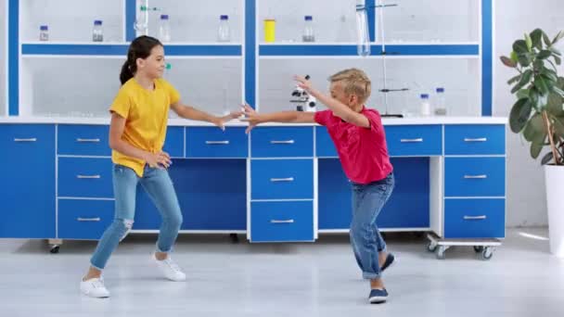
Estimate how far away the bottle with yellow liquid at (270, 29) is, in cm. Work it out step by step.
Endpoints: (269, 18), (269, 42)
Physical span ~ 15.5 cm
Span in pixels = 42 - 18 = 24 px
Focal length ~ 900 px
Distance = focal length * physical span / span in pixels = 900 * 15.5 / 24 = 581.2 cm
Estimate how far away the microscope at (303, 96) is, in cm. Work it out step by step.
Endpoints: (305, 74), (305, 111)
Physical span ~ 23.0 cm
Span in pixels = 111 - 74 = 37 px
Distance = focal length * physical span / span in pixels = 900 * 23.0 / 37 = 559.5 cm
